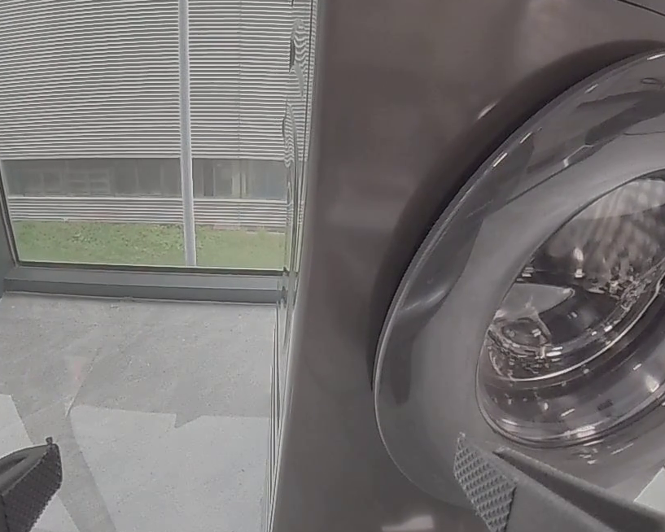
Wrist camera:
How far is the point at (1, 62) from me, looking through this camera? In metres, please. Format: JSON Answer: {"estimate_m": 0.769}
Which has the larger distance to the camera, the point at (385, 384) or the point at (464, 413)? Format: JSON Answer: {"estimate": "point at (464, 413)"}
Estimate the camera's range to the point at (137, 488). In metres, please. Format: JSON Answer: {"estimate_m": 0.615}
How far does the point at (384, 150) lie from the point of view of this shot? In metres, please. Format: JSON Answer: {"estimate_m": 0.262}
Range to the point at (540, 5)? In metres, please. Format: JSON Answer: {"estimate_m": 0.223}
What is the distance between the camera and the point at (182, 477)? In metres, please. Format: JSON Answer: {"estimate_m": 0.654}
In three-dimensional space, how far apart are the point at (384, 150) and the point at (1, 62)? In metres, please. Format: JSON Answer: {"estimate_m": 1.068}
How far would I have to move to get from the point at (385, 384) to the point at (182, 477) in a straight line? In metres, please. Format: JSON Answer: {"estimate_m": 0.521}
